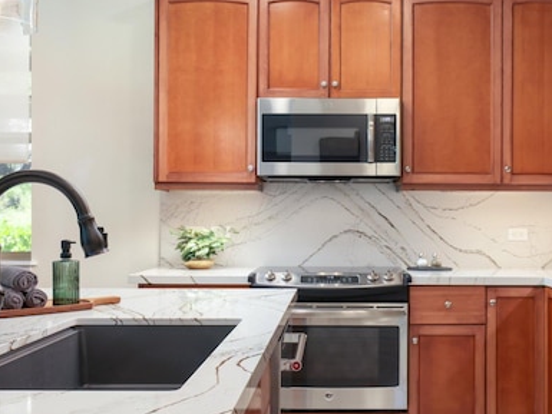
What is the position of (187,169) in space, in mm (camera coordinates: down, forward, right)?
(-191, 3303, -454)

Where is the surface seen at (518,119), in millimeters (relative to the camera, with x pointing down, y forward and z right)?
(-456, 3196, 1263)

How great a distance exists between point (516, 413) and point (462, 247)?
3.17 ft

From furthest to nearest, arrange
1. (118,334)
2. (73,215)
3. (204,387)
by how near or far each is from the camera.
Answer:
(73,215) → (118,334) → (204,387)

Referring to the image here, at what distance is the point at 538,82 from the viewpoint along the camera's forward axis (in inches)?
126

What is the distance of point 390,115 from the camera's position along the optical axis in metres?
3.16

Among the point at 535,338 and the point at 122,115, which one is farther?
the point at 122,115

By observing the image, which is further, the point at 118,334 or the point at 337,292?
the point at 337,292

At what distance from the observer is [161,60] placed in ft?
10.9

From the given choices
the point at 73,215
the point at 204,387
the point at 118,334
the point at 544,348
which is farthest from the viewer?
the point at 73,215

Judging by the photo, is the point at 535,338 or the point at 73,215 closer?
the point at 535,338

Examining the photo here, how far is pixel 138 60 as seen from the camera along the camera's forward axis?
3.67 metres

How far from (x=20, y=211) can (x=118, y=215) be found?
60 centimetres

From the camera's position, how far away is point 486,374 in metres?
2.99

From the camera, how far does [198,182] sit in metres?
3.31

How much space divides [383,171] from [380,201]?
43 centimetres

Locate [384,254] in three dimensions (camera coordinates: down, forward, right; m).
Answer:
(0.27, 3.56, 0.62)

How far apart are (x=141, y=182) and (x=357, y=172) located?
127 cm

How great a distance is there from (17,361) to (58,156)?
2635 millimetres

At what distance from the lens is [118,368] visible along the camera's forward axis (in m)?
1.51

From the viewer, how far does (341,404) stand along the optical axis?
3010 mm

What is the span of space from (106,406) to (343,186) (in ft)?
9.38

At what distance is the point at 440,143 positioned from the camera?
3.23 m
